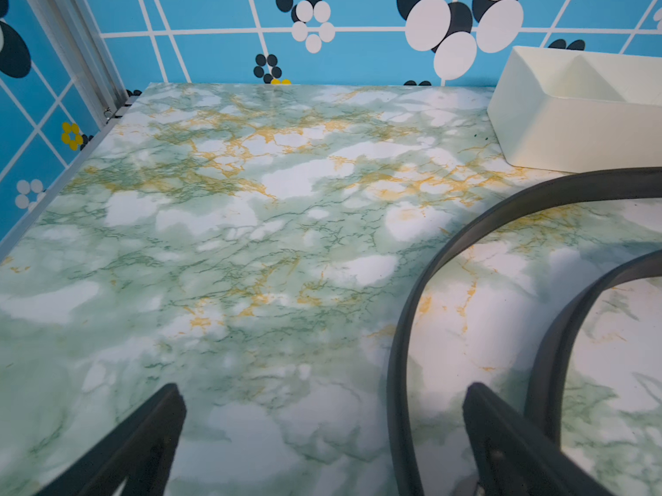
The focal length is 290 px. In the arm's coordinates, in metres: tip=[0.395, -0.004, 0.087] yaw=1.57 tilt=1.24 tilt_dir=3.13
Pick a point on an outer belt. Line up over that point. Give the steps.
Outer belt: pixel (398, 372)
Going straight down, the gripper lands at: (314, 448)
Offset right in the picture ≈ 0.043 m
Offset up in the picture ≈ 0.026 m
Picture right, in the arm's axes = (cos(yaw), sin(yaw)) = (cos(1.57), sin(1.57)) = (0.001, 1.000)
Picture up, in the arm's axes = (-sin(yaw), cos(yaw)) = (-1.000, 0.001)
Move = offset right · picture right + offset up · picture up = 0.043 · (0.001, 1.000) + 0.026 · (-1.000, 0.001) = (-0.026, 0.043) m
Target = tip + move = (0.395, -0.004) + (-0.026, 0.043) = (0.369, 0.039) m
Distance to move = √((-0.026)² + 0.043²) = 0.050 m
Lined up to begin with (within 0.02 m)? 0.050 ≥ 0.02, so no
